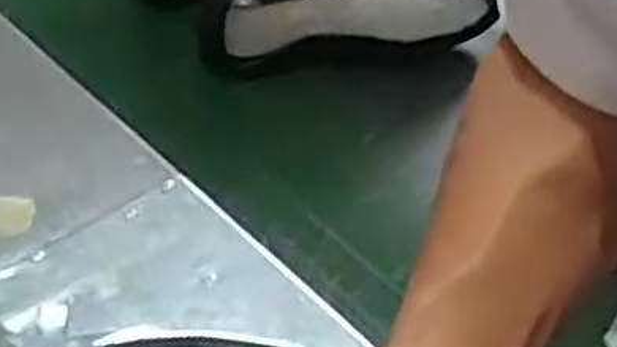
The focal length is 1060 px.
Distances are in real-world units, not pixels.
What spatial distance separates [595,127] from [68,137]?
1.779ft

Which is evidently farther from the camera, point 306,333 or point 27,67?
point 27,67

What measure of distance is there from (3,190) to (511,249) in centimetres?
50.7

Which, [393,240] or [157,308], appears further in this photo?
[393,240]

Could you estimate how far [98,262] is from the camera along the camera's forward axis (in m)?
0.747

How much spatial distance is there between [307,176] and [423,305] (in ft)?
1.666

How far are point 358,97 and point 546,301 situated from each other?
22.78 inches

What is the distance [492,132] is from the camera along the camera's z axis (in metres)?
0.413

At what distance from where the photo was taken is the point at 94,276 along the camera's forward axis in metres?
0.737

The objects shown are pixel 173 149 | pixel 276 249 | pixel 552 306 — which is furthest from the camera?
pixel 173 149

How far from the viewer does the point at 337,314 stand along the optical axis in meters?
0.727

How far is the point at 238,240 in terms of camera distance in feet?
2.507

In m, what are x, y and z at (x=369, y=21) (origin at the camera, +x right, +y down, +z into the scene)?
(0.056, -0.139, 0.963)

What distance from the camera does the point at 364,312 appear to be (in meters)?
0.792

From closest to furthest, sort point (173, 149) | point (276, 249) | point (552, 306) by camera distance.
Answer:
point (552, 306) < point (276, 249) < point (173, 149)

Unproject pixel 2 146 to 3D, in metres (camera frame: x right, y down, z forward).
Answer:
(-0.238, -0.021, 0.826)

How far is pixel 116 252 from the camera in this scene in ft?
2.476

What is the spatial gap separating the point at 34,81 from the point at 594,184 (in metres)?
0.600

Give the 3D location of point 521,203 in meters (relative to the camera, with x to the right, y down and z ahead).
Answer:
(0.078, 0.011, 0.390)

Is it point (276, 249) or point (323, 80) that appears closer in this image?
point (276, 249)

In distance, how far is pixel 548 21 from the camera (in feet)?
1.301

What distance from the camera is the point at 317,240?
0.807 m

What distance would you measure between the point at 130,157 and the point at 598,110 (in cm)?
49.5
